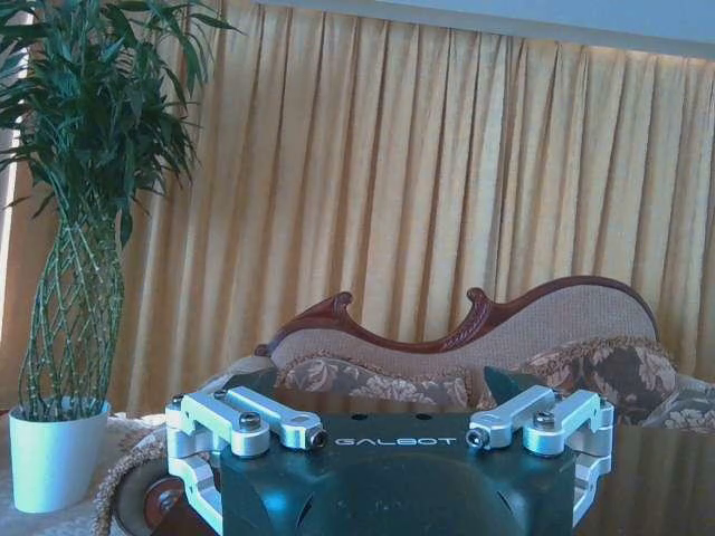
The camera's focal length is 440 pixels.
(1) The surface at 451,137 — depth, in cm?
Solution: 233.0 centimetres
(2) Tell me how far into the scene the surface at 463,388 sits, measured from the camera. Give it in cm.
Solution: 164.8 centimetres
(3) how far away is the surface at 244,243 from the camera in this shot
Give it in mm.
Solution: 2331 millimetres
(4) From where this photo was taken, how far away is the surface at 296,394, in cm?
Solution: 63.8 centimetres
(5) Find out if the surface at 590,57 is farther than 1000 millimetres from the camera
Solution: yes
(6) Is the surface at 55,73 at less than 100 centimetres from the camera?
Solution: no
